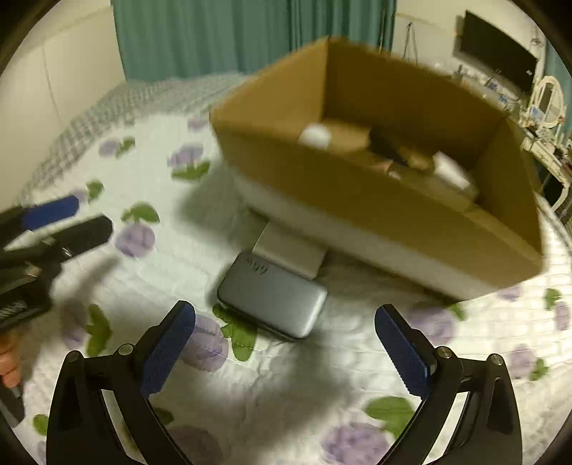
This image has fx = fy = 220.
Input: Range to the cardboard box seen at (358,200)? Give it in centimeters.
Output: Along the camera's viewing axis, the cardboard box seen at (358,200) is 10.3 cm out.
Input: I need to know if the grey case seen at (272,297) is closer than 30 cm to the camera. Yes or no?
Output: Yes
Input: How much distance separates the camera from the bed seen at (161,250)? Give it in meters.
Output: The z-distance from the camera to the bed seen at (161,250) is 0.174 m.
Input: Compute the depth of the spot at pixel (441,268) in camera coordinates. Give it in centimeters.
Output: Looking through the camera, the spot at pixel (441,268) is about 11.0 cm away.
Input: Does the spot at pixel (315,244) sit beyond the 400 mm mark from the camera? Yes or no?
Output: No
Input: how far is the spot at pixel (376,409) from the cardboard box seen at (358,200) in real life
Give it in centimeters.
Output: Going straight from the cardboard box seen at (358,200) to the spot at pixel (376,409) covers 13.5 cm.
